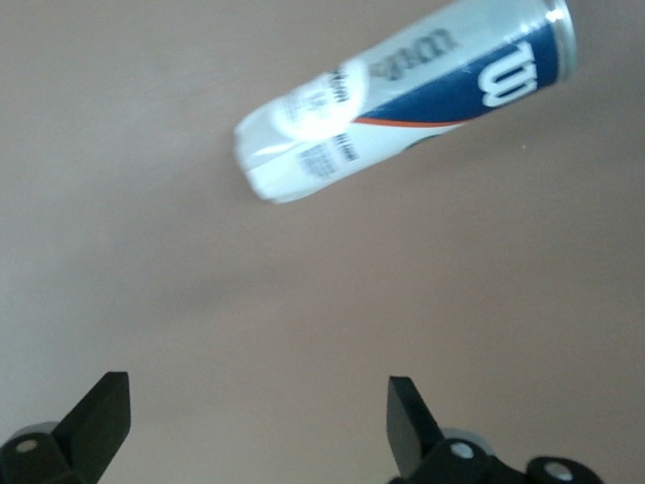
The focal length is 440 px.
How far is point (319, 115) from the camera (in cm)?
28.9
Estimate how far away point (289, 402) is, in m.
0.482
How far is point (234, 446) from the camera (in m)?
0.525
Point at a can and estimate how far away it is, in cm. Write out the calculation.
Pixel: (397, 89)
Opposite edges: (244, 171), (568, 9)
Size in pixels = √((568 − 244)² + (171 − 9)²) = 362 px
Real size ≈ 21.8 cm
Distance from the camera = focal length × real size / size in pixels = 440 × 21.8 / 362 = 26.5 cm
